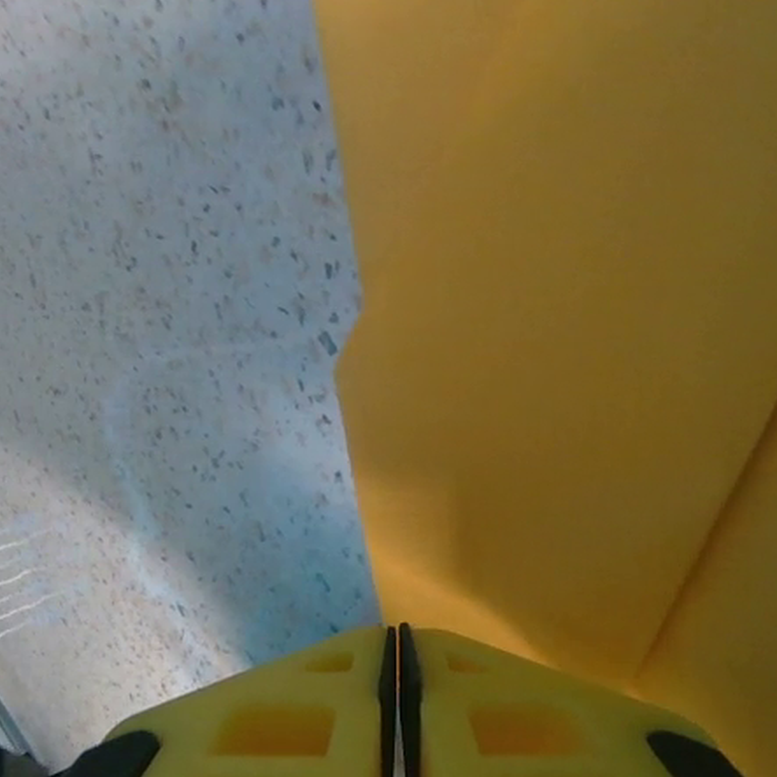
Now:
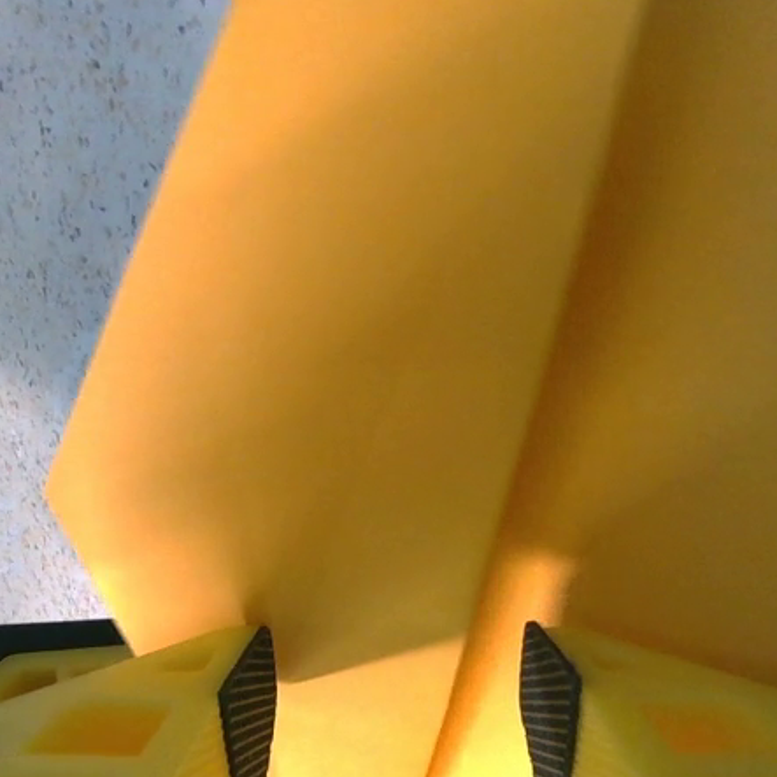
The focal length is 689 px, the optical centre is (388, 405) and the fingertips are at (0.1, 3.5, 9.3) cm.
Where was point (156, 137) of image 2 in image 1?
[217, 158]
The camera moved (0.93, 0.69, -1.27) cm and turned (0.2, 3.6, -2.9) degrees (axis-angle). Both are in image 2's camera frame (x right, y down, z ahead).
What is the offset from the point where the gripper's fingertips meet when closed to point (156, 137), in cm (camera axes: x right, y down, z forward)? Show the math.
In image 1: (217, 158)
Lens distortion: small
With the camera's turn undone = (217, 158) rotated by (-0.2, -3.6, 2.9) degrees = (183, 147)
Shift in x = 183 - 156 = 27 px
Pixels from centre = 183 - 388 = -205 px
Depth = (focal length * move right - pixels from centre * move ahead) / shift = (689 * 0.93 - (-205) * (-1.27)) / 27 = (640.77 - 260.35) / 27 = 380.42 / 27 = 14.1 cm
Right of the camera = (x - centre x) * depth / focal length = (156 - 388) * 14.1 / 689 = -4.7 cm
Down from the camera = (y - centre y) * depth / focal length = (137 - 405) * 14.1 / 689 = -5.5 cm
Offset = (right, down, depth) - fingertips = (-4.7, -5.5, 14.1) - (0.1, 3.5, 9.3) = (-4.8, -9.0, 4.8) cm
Would closing now pinch that exact spot? no
